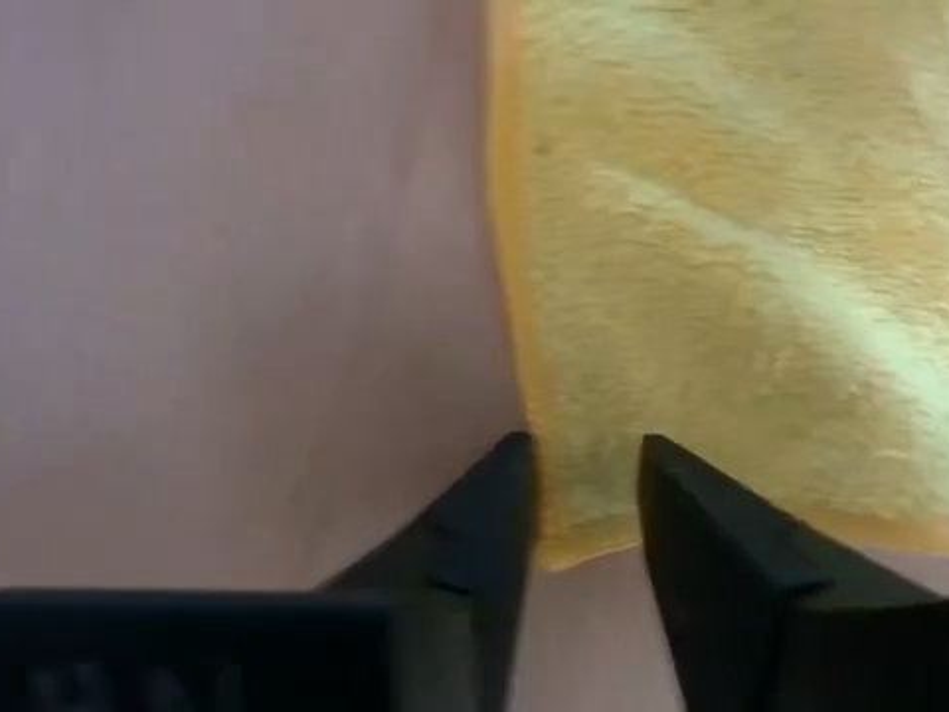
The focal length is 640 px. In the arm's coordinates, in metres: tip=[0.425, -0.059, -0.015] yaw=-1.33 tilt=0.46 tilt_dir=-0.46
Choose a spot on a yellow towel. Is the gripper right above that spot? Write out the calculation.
Yellow towel: pixel (821, 184)
Where the gripper would land: (580, 474)
Offset right in the picture ≈ 0.049 m
Offset up in the picture ≈ 0.053 m
Picture right, in the arm's axes = (cos(yaw), sin(yaw)) = (cos(-1.33), sin(-1.33)) = (0.238, -0.971)
Picture up, in the arm's axes = (-sin(yaw), cos(yaw)) = (0.971, 0.238)
Move = offset right * picture right + offset up * picture up = 0.049 * (0.238, -0.971) + 0.053 * (0.971, 0.238) = (0.063, -0.035) m
New position = tip + move = (0.425, -0.059) + (0.063, -0.035) = (0.488, -0.094) m
Length of the move = sqrt(0.063^2 + (-0.035)^2) = 0.072 m
Lined up (within 0.02 m)? 0.072 >= 0.02, so no
